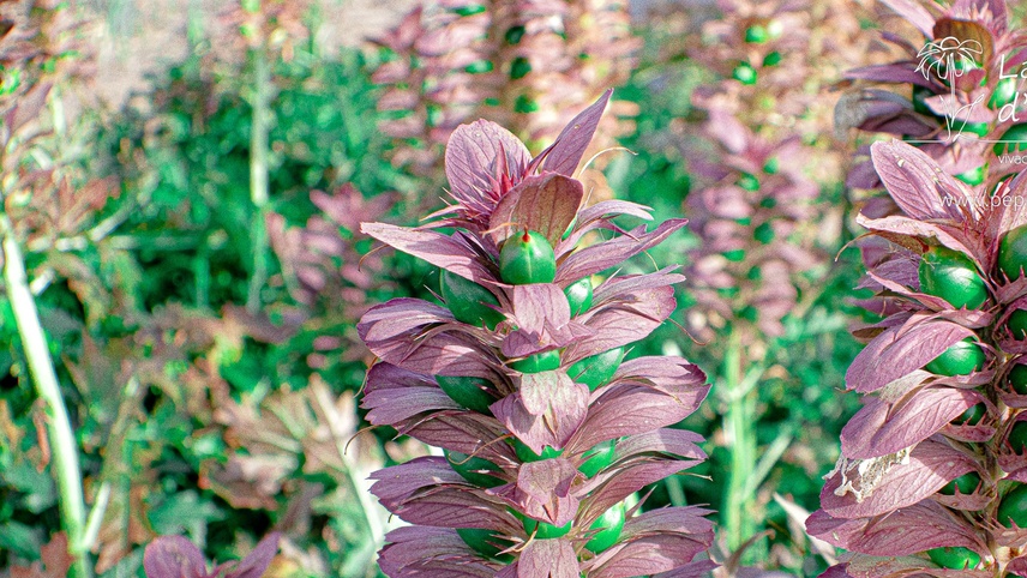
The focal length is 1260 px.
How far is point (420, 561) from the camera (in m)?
0.348
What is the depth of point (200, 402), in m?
0.782
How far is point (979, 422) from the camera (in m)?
0.313
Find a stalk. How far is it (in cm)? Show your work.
Position in the image: (259, 178)
Edges: (254, 311), (262, 48)
Span in pixels = sqrt((262 - 254)^2 + (311 - 48)^2) = 263 px
Physical span ≈ 19.2 cm
Depth = focal length * physical span / span in pixels = 1260 * 19.2 / 263 = 92.0 cm
